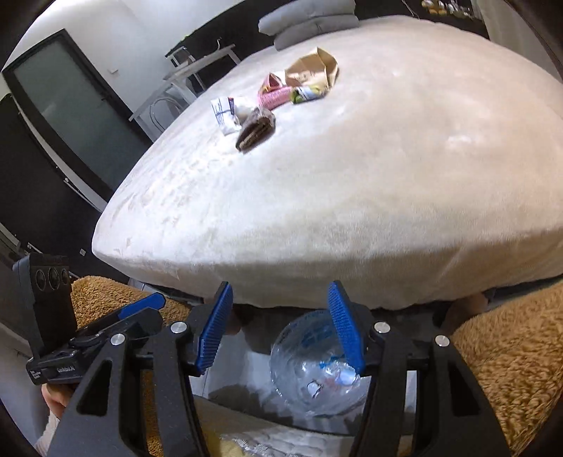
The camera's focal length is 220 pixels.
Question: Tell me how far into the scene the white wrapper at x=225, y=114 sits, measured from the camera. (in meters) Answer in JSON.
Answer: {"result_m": 0.331}

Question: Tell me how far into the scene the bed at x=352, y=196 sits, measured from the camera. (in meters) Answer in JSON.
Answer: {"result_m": 0.170}

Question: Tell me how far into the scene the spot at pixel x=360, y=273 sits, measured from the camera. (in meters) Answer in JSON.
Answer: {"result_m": 0.181}

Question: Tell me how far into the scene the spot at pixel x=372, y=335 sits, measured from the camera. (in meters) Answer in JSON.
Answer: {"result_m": 0.072}

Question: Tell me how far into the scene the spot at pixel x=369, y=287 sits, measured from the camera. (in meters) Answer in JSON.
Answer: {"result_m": 0.198}

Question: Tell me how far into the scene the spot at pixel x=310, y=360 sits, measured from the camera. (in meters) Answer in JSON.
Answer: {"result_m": 0.499}

